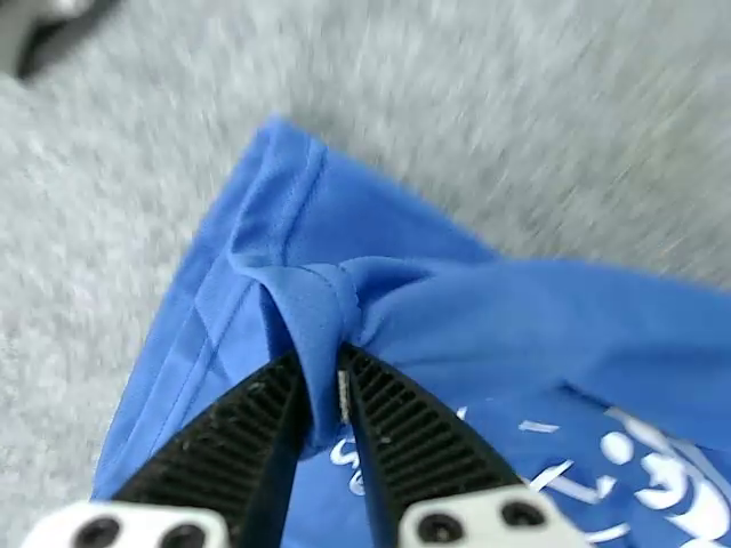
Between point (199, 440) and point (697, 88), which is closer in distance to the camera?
point (199, 440)

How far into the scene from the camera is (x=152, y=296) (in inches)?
8.02

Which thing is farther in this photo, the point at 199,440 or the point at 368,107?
the point at 368,107

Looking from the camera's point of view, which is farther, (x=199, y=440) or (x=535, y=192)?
(x=535, y=192)

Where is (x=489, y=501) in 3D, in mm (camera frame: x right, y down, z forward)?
(20, 34, 76)

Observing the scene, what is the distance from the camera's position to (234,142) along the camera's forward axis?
0.187 m

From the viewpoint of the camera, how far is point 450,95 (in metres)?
0.179

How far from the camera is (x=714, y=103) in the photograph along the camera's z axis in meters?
0.180

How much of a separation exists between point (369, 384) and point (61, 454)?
183 millimetres

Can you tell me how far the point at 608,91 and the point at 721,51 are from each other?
39 millimetres

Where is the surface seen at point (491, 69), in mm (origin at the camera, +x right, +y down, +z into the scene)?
(47, -67, 176)

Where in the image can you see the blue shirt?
(513, 332)

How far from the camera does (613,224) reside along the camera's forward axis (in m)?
0.195

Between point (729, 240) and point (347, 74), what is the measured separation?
0.155m

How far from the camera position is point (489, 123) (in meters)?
0.182

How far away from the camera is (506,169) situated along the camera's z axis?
18.7 centimetres

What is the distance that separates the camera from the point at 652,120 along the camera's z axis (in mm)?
182
